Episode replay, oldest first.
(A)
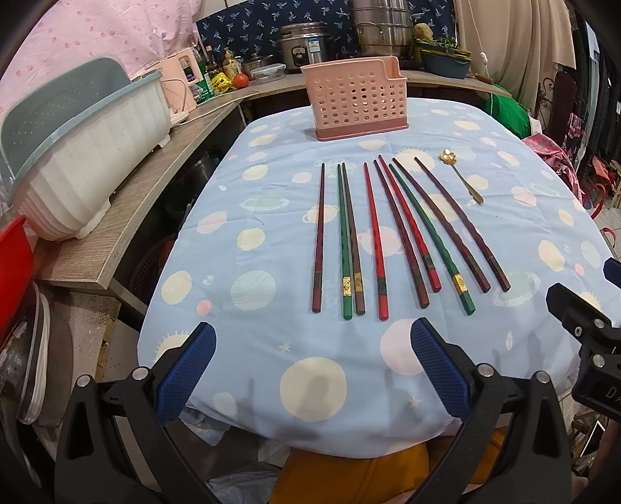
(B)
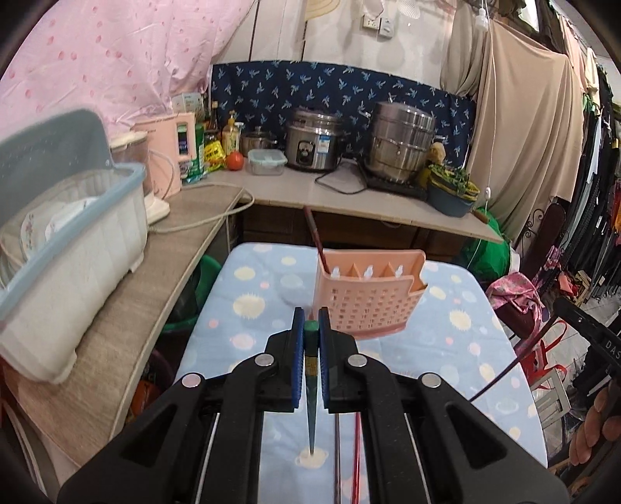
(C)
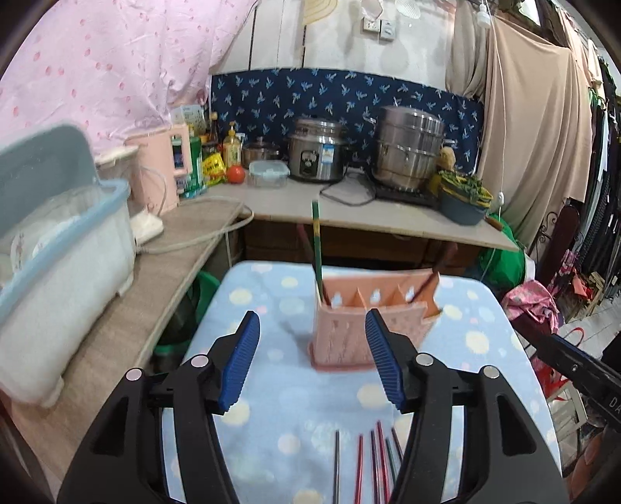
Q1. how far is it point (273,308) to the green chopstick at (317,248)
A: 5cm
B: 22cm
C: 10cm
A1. B

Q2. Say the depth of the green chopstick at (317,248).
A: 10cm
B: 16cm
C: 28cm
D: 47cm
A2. C

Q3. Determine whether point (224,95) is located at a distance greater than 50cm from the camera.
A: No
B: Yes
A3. B

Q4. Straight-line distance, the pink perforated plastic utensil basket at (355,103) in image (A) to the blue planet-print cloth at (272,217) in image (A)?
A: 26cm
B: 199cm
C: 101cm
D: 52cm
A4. A

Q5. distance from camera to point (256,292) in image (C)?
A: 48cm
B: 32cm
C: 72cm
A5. A

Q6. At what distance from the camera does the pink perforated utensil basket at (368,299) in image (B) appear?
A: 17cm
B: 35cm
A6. B

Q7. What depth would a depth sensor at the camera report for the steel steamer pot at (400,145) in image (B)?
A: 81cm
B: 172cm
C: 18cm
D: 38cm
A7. A

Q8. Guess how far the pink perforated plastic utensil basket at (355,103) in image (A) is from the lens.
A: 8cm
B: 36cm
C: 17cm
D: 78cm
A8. B

